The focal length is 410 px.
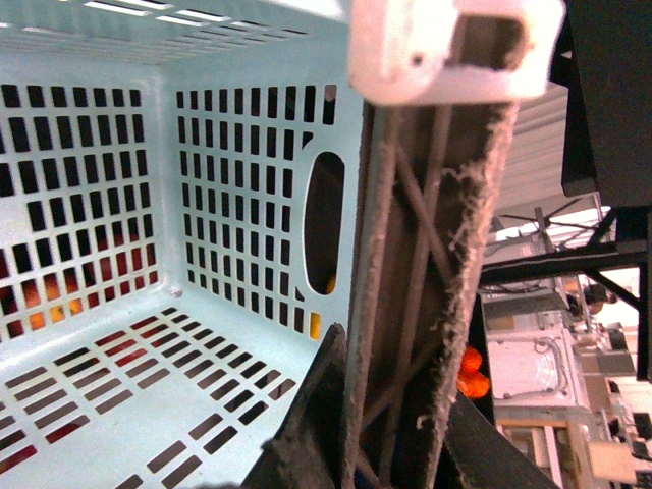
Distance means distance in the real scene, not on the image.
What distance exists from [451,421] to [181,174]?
1.027ft

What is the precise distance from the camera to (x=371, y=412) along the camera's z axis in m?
0.065

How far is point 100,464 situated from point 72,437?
0.029 m

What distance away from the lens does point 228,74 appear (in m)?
0.274

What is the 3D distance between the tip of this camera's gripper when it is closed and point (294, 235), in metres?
0.193

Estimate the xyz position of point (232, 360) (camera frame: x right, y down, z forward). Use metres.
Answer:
(-0.072, 0.086, 0.316)

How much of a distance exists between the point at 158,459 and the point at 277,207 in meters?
0.177

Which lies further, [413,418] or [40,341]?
[40,341]

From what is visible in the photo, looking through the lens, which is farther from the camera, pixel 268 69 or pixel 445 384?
pixel 268 69

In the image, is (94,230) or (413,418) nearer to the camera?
(413,418)

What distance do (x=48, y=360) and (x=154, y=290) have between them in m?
0.097

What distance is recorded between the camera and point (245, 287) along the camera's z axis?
337mm

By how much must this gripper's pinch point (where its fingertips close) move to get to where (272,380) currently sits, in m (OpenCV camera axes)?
(-0.048, 0.075, 0.199)

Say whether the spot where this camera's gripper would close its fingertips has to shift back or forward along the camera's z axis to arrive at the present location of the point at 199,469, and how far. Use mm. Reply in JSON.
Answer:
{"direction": "forward", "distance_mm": 138}

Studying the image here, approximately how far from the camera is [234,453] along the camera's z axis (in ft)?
0.822

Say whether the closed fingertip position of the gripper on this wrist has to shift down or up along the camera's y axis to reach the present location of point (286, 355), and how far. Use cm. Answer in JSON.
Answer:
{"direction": "down", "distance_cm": 6.1}

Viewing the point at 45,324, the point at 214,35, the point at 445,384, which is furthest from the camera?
the point at 45,324

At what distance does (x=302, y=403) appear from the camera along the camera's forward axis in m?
0.074

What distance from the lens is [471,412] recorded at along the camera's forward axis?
2.91 inches

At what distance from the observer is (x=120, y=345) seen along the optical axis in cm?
32.1

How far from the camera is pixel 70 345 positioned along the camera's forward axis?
313mm

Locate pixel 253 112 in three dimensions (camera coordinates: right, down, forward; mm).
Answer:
(-49, -93, 276)

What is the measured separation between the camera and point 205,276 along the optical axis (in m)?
0.360

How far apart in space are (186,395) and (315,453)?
252 millimetres

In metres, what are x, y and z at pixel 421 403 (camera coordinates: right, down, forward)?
(0.015, 0.025, 0.065)

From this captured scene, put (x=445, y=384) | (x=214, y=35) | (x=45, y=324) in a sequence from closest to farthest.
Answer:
(x=445, y=384)
(x=214, y=35)
(x=45, y=324)

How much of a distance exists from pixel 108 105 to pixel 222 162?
0.296 ft
